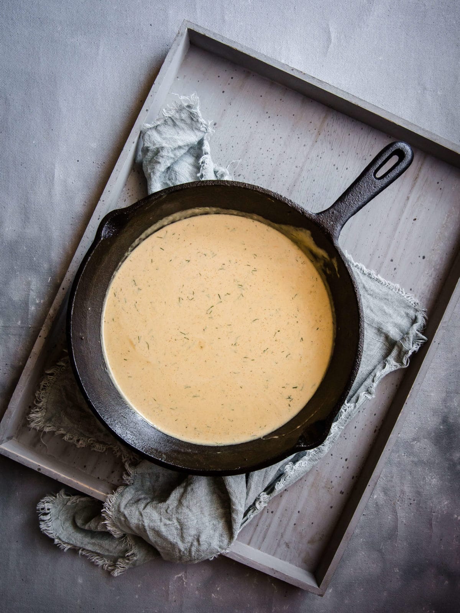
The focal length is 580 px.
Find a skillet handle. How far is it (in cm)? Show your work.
Position in the image: (365, 187)
Opposite edges: (325, 227), (408, 145)
Size in pixels = sqrt((408 - 325)^2 + (227 - 145)^2) = 117 px
Real size ≈ 9.8 cm
Depth = focal length * real size / size in pixels = 580 * 9.8 / 117 = 48.6 cm
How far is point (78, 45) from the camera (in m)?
0.607
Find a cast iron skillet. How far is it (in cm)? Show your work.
Position in the image: (244, 204)
Opposite edges: (102, 419), (411, 159)
Size in pixels = sqrt((411 - 102)^2 + (419 - 159)^2) = 404 px
Real size ≈ 37.2 cm
Depth = focal length * real size / size in pixels = 580 * 37.2 / 404 = 53.4 cm
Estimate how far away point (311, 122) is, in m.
0.576
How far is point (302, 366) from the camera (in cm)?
55.5
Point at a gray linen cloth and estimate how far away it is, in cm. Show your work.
Position in the image: (172, 493)
Opposite edges: (113, 574), (227, 173)
Size in pixels = sqrt((227 - 113)^2 + (574 - 173)^2) = 417 px
Real size ≈ 39.4 cm
Depth = focal length * real size / size in pixels = 580 * 39.4 / 417 = 54.8 cm
